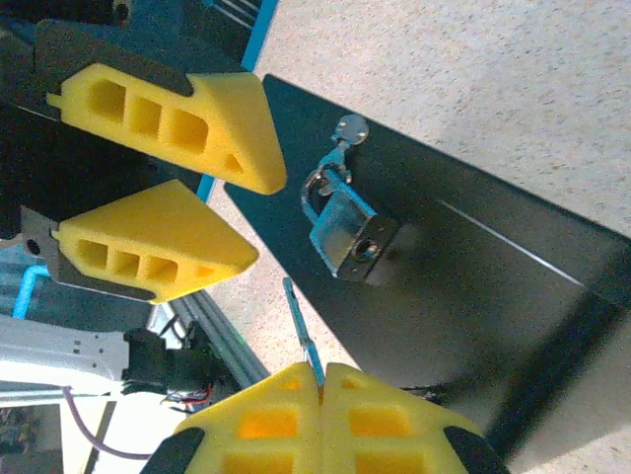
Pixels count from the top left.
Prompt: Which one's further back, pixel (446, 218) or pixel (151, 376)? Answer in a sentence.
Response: In terms of distance to the camera, between pixel (446, 218) and pixel (151, 376) the larger belongs to pixel (151, 376).

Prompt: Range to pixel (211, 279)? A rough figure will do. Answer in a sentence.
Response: The range from the camera to pixel (211, 279) is 0.13m.

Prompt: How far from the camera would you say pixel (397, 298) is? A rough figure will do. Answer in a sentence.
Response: From the lens, pixel (397, 298) is about 0.14m away.

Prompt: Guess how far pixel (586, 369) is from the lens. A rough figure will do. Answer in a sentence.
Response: Pixel (586, 369) has a depth from the camera of 0.10m.

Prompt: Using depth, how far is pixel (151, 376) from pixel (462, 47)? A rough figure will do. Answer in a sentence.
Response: The direct distance between pixel (151, 376) and pixel (462, 47) works out to 0.52m.

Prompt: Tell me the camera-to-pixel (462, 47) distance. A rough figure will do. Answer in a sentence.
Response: Seen from the camera, pixel (462, 47) lies at a depth of 0.36m.

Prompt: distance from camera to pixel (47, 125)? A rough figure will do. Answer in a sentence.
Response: Pixel (47, 125) sits 0.12m from the camera.

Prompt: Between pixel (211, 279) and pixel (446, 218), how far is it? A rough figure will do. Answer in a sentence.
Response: In the real scene, pixel (446, 218) and pixel (211, 279) are separated by 0.08m, point to point.

